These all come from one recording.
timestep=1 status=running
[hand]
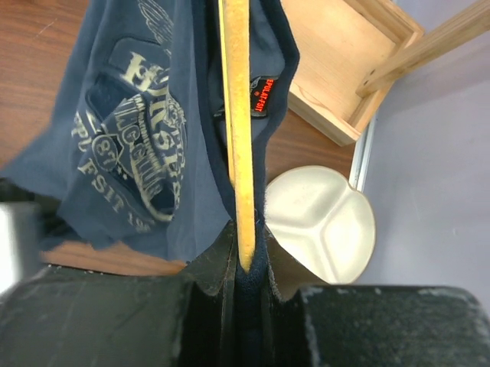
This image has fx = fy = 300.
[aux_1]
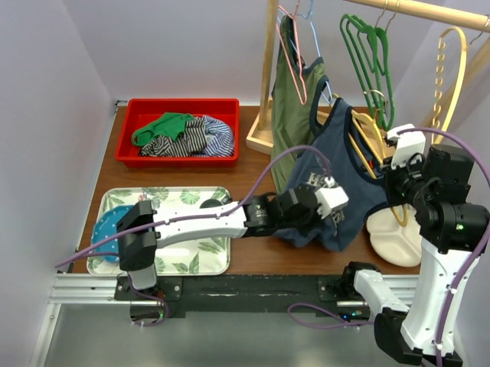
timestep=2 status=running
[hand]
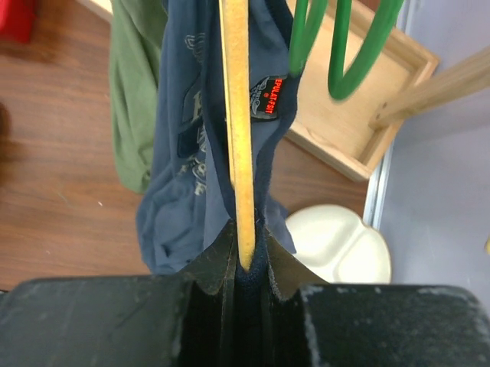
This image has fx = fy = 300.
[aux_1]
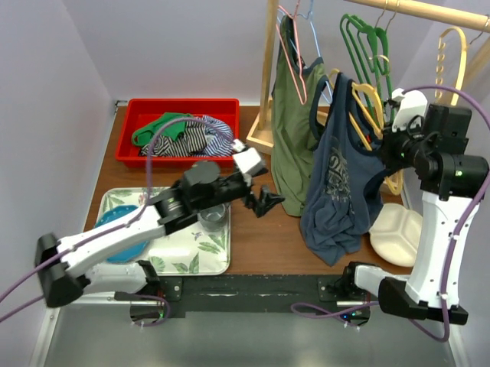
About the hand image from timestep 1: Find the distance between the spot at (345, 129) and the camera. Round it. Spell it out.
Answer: forty-eight centimetres
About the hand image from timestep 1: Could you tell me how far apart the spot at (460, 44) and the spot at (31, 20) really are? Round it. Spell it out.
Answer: fifty-seven centimetres
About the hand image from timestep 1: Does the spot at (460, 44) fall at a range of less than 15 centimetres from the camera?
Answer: nope
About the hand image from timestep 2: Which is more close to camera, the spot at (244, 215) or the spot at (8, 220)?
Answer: the spot at (244, 215)
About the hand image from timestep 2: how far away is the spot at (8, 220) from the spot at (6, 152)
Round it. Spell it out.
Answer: eleven centimetres
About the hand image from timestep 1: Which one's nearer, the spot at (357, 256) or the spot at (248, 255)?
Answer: the spot at (248, 255)
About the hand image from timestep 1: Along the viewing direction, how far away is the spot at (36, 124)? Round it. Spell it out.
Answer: forty-four centimetres
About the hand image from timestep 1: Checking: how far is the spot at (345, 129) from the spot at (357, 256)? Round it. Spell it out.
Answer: twenty-one centimetres
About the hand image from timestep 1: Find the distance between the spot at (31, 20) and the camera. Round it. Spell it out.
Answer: forty-four centimetres
